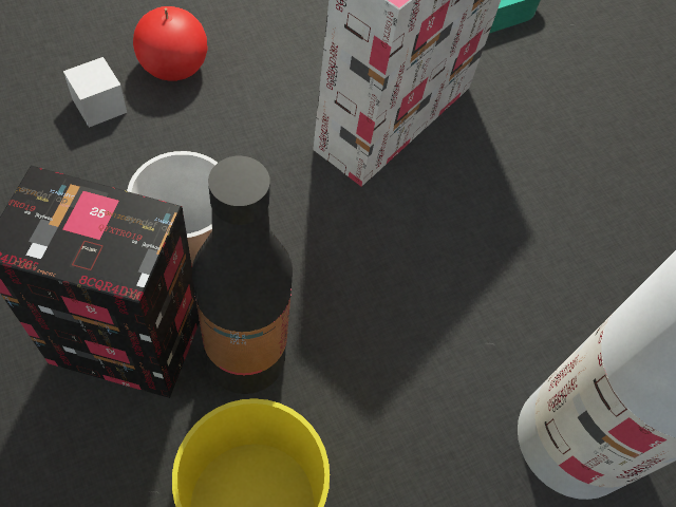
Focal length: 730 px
Question: Looking at this photo, what's the depth of the bottle located at (x=242, y=281)? Answer in a sentence.
Answer: From the viewpoint of this photo, the bottle located at (x=242, y=281) is 40.5 cm away.

Question: What distance separates the cube located at (x=95, y=91) from pixel (x=59, y=243)? Answer in a sentence.
Answer: distance from the cube located at (x=95, y=91) to pixel (x=59, y=243) is roughly 25.8 cm

Question: Find the depth of pixel (x=156, y=282). Answer in a sentence.
Answer: Pixel (x=156, y=282) lies at roughly 41.9 cm from the camera.

Question: I want to know how far pixel (x=222, y=180) is from the bottle located at (x=242, y=281). Answer in a sentence.
Answer: A string stretched from pixel (x=222, y=180) to the bottle located at (x=242, y=281) would measure 7.1 cm.

